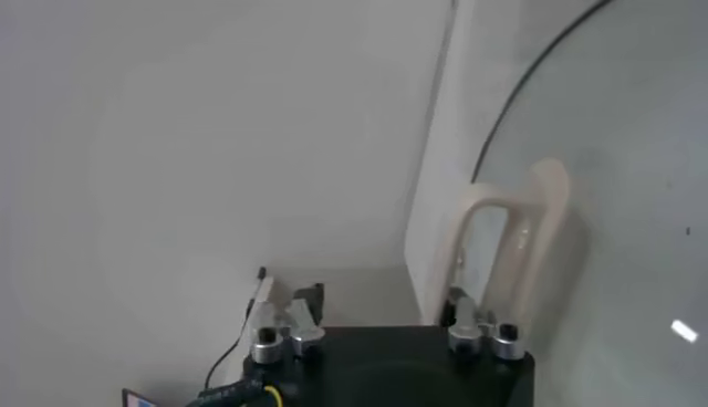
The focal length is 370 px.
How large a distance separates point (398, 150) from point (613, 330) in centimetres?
41.5

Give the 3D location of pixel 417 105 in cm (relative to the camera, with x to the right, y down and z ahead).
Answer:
(9.1, -14.8, 52.1)

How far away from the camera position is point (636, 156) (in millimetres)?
160

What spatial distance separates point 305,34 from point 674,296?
0.47m

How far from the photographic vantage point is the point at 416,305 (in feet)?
2.19

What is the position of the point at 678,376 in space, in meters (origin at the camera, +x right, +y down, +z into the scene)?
(0.118, 0.061, 0.132)

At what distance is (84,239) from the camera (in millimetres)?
591

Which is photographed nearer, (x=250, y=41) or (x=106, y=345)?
(x=250, y=41)

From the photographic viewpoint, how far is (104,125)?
51.8cm

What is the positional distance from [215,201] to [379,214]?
260 mm

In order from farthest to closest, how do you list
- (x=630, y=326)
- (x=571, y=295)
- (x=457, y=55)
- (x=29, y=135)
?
1. (x=29, y=135)
2. (x=457, y=55)
3. (x=571, y=295)
4. (x=630, y=326)

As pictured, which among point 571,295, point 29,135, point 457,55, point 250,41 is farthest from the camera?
point 29,135

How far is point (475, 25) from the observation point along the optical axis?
39.8cm

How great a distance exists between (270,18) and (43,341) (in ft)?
2.33

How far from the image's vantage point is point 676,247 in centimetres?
13.8

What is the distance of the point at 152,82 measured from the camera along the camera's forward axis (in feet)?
1.63

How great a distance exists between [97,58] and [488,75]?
495 mm

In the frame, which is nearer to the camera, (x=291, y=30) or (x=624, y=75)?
(x=624, y=75)

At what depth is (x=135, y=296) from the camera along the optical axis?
2.100 feet

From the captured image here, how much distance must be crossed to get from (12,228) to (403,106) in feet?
2.12

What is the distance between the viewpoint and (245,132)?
20.81 inches

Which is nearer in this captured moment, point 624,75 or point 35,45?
point 624,75

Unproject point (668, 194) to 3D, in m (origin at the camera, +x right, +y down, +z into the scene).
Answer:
(0.125, -0.006, 0.143)
